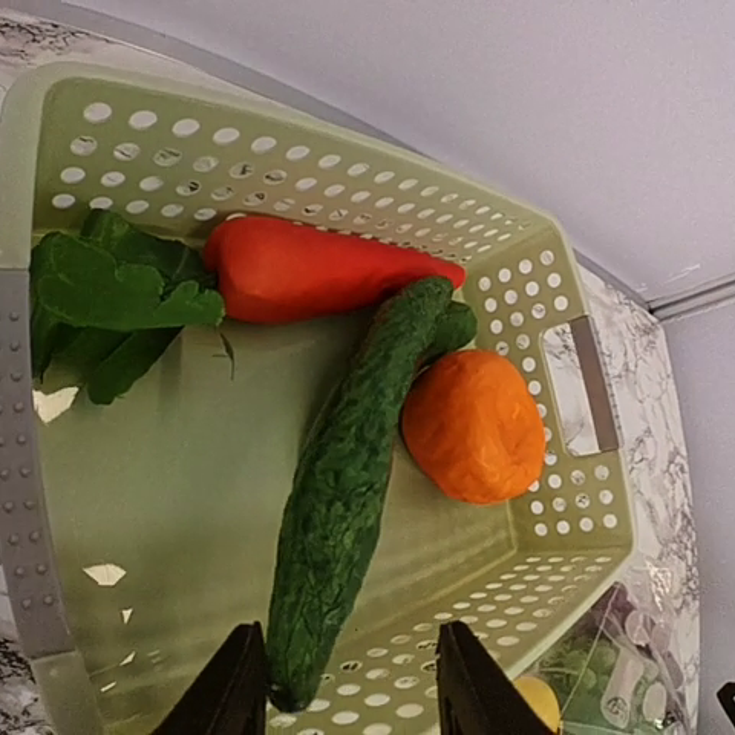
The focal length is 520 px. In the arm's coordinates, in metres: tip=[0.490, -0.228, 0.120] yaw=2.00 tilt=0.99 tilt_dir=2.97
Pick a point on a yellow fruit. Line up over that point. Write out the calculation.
Yellow fruit: pixel (553, 712)
Going straight down, the gripper lands at: (164, 600)
Error right in the picture ≈ 0.200 m
Error up in the picture ≈ -0.082 m
Picture right, in the arm's axes = (cos(yaw), sin(yaw)) = (cos(2.00), sin(2.00)) = (-0.416, 0.909)
Picture up, in the arm's axes = (-sin(yaw), cos(yaw)) = (-0.909, -0.416)
Move = error right × picture right + error up × picture up = 0.200 × (-0.416, 0.909) + (-0.082) × (-0.909, -0.416) = (-0.009, 0.216) m
Target = tip + move = (0.490, -0.228) + (-0.009, 0.216) = (0.481, -0.012) m
Distance to move = √((-0.009)² + 0.216²) = 0.216 m
Lined up already (within 0.02 m)? 0.216 ≥ 0.02, so no
